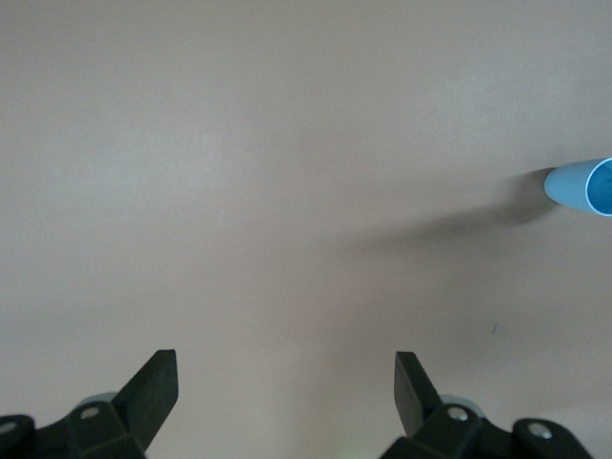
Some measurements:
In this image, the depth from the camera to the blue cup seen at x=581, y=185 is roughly 0.486 m.
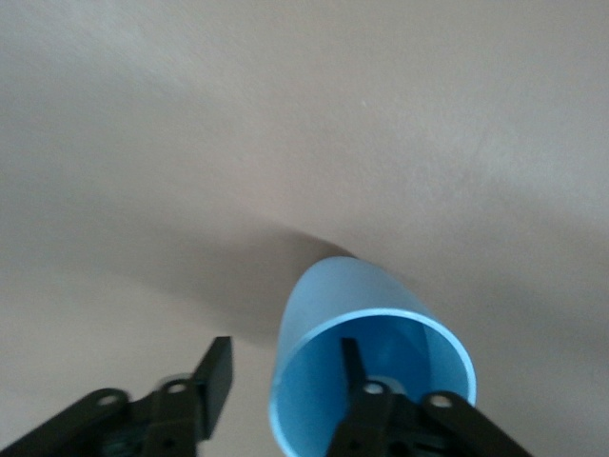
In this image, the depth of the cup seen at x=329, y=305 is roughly 0.128 m.
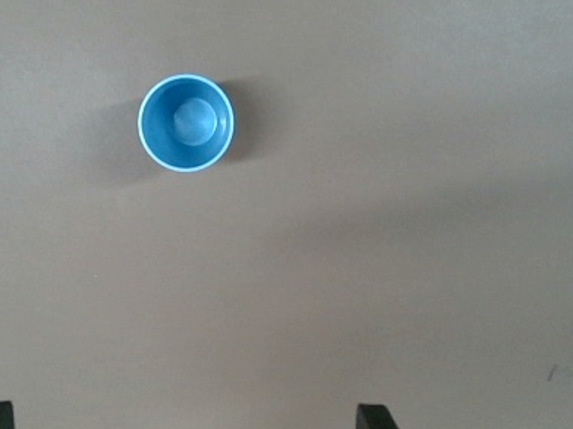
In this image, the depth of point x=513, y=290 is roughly 0.633 m.
